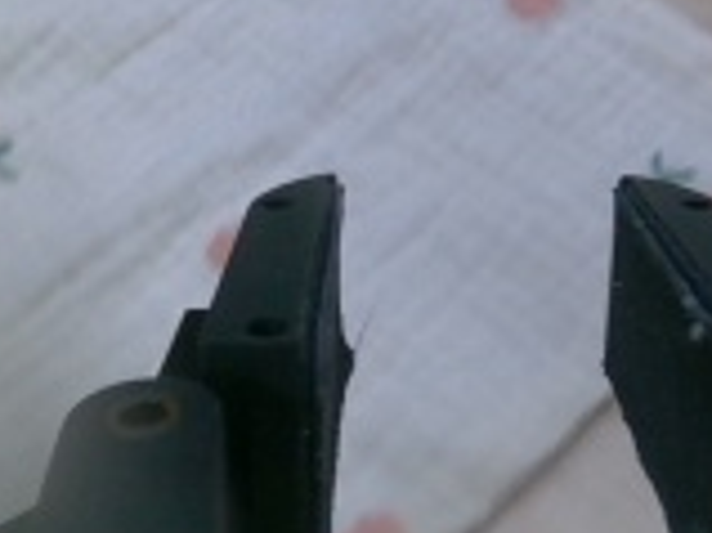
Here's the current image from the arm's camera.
### What's the distance to pixel [154, 208] from the camera position? Give it in cm. No need to be exact. Answer in a sentence.
Seen from the camera, pixel [154, 208] lies at a depth of 22 centimetres.

### I want to know how far pixel [467, 414] is from the camera. Give it in cm. No need to be exact. Answer in a sentence.
The camera is separated from pixel [467, 414] by 19 centimetres.

### What is the true 3D distance from pixel [239, 194] to pixel [64, 96]? Give it in cm. No need to be exact. Answer in a sentence.
Pixel [239, 194] and pixel [64, 96] are 6 centimetres apart.

### Depth estimate for pixel [414, 432], please. Give it in cm. No need to be exact. Answer in a sentence.
The camera sees pixel [414, 432] at a depth of 19 centimetres.

### Find the distance between pixel [217, 257] and the camera. Give it in cm. No need to be exact. Answer in a sentence.
The distance between the lens and pixel [217, 257] is 21 centimetres.

